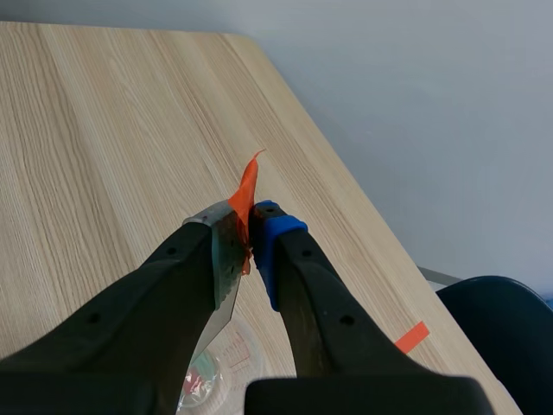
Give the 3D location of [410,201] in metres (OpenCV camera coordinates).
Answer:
(0.431, -0.013, 1.123)

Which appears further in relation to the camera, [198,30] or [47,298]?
[198,30]

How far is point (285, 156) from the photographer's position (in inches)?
22.47

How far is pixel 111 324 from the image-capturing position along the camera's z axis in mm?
61

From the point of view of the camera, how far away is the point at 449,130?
88.5 cm

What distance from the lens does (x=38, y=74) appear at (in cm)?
46.0

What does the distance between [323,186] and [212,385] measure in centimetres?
34.3

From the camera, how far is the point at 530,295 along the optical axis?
1.694 ft

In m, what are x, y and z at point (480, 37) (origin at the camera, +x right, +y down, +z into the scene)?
(0.413, -0.348, 0.691)

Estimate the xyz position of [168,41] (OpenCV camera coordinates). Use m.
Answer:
(-0.205, -0.299, 0.608)

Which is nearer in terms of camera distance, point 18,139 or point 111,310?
point 111,310

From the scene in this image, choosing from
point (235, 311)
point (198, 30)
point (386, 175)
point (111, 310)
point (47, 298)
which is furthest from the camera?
point (386, 175)

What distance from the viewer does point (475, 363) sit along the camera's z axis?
495 mm

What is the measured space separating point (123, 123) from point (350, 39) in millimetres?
500

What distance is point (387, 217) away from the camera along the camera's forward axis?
47.08 inches

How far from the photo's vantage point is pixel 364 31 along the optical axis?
0.701 m

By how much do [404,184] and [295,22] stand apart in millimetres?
599

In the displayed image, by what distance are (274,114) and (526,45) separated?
21.90 inches

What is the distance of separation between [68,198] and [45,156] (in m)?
0.065

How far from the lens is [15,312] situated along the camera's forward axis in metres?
0.309

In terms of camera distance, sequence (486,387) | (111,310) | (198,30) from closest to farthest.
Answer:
(111,310) → (486,387) → (198,30)

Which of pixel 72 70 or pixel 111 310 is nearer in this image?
pixel 111 310

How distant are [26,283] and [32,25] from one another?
410 mm
